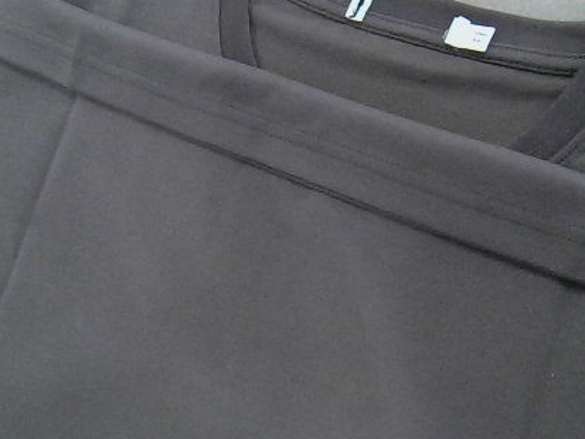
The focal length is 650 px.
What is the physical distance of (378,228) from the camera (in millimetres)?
292

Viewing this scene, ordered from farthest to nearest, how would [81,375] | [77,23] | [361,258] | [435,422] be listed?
1. [77,23]
2. [81,375]
3. [361,258]
4. [435,422]

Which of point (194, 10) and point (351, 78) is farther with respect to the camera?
point (194, 10)

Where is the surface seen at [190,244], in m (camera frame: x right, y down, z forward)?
(-0.049, 0.012, 0.316)

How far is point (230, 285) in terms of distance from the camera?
307 mm

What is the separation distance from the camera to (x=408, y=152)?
0.960 ft

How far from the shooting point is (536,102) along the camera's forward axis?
0.28m

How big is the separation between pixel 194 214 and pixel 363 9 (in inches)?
4.95

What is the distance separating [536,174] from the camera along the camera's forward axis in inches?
10.76

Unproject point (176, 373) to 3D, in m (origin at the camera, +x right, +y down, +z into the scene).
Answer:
(-0.055, 0.072, 0.307)

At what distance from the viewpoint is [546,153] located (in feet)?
0.90

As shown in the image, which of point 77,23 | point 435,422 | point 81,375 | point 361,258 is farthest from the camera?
point 77,23

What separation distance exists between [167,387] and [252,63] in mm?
161

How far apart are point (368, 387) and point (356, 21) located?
0.17 meters

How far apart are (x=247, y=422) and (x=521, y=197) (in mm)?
157

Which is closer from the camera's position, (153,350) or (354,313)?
(354,313)

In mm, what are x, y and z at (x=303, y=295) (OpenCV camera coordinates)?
(5, 35, 298)

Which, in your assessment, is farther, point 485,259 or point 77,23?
point 77,23

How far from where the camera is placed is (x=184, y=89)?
328mm

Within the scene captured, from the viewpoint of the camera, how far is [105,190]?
1.096ft

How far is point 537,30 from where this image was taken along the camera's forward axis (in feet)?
0.93

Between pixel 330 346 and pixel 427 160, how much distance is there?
9.3cm

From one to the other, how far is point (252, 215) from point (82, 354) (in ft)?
0.36
